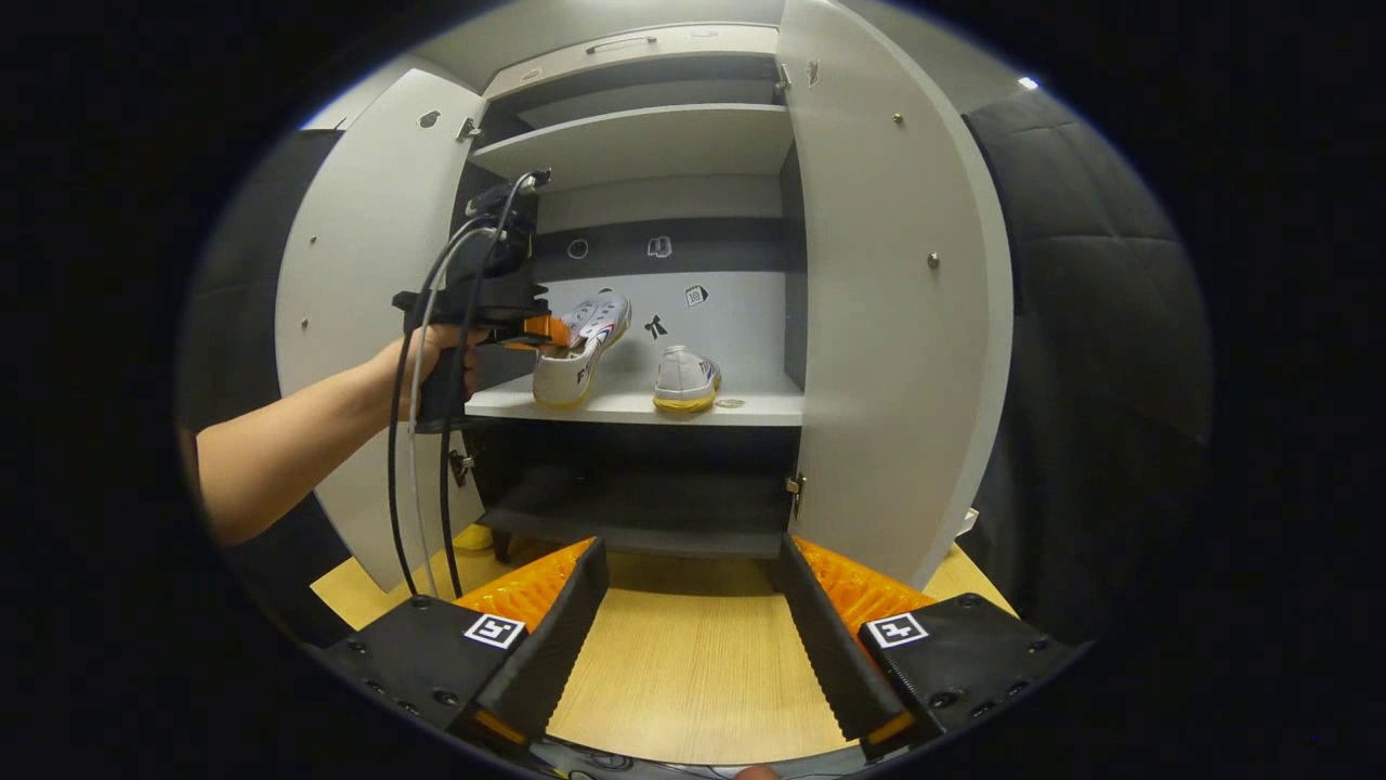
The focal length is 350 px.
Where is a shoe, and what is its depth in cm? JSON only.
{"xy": [690, 375], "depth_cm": 36.9}
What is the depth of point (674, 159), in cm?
45.9
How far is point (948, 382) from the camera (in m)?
0.120
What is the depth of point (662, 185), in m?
0.545
